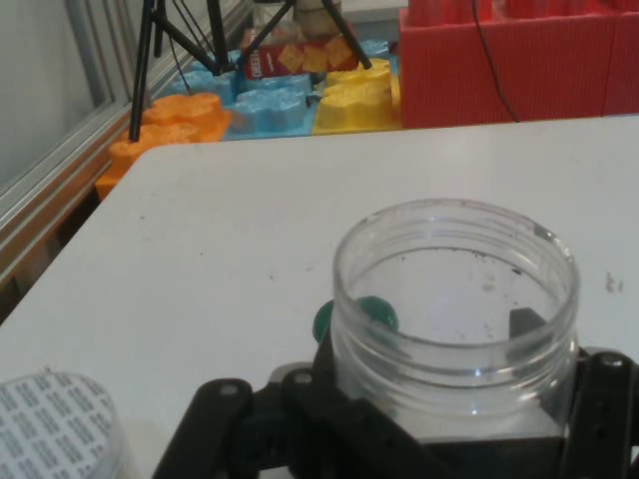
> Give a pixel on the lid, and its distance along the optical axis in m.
(59, 423), 0.185 metres
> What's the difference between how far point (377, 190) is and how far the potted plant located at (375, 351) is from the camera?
Potted plant not visible.
